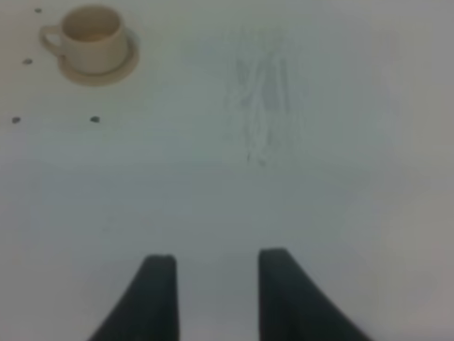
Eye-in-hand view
how far left-right is the handle near column 49, row 29 relative to the hand
Reply in plain English.
Answer:
Probably 0.131 meters to the left.
Distance the end effector must still advance to draw even with the handle near column 49, row 29? Reply in plain English.
Answer:
0.413 meters in the pointing direction.
